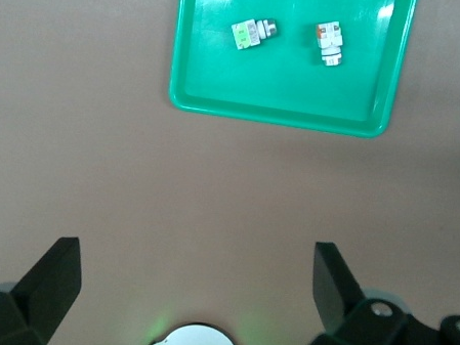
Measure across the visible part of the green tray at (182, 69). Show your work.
Actual span: about 33.8 cm
Edge pixels: (176, 23), (403, 54)
Span in the image = sqrt((403 - 176)^2 + (54 - 23)^2) = 229 px
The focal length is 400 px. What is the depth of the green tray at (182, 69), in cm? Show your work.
Depth = focal length * actual span / span in the image = 400 * 33.8 / 229 = 59.0 cm
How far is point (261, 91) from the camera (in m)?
0.627
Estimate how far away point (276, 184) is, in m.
0.660
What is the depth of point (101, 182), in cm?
67.8
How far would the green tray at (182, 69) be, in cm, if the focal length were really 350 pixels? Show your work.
Depth = focal length * actual span / span in the image = 350 * 33.8 / 229 = 51.7 cm
